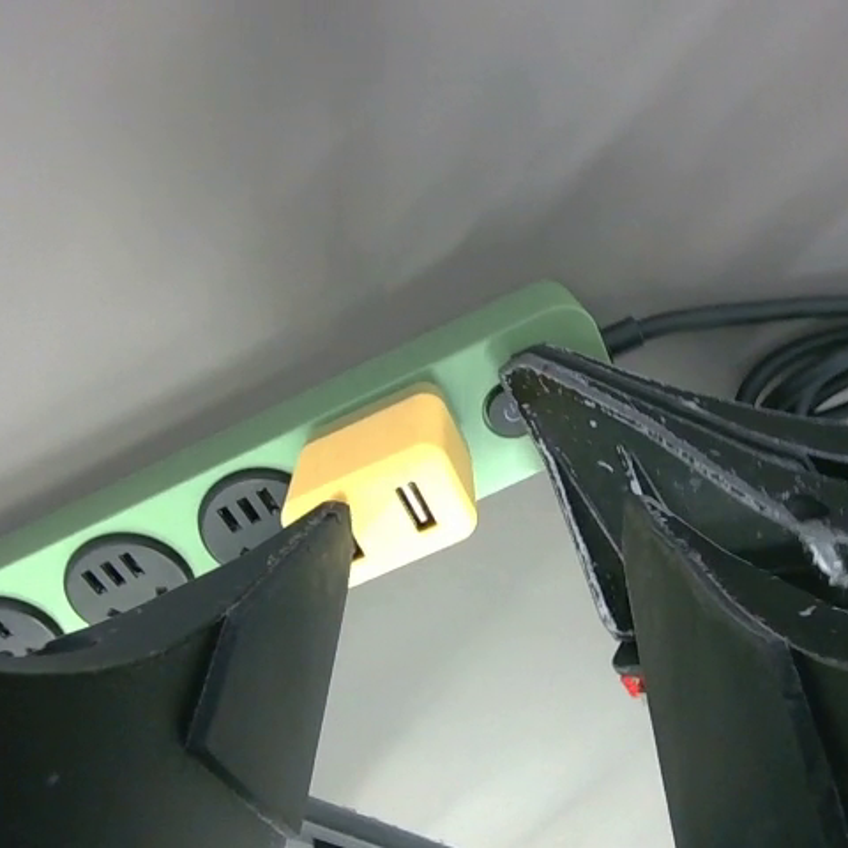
After going 5 cm forward, am I still short of the green power strip? Return a boolean. false
What's the camera's distance to the yellow adapter? Tell me briefly. The yellow adapter sits 15.3 cm from the camera.
If the jaws kept going straight ahead, would they pass within 5 cm of the yellow adapter? Return a boolean. true
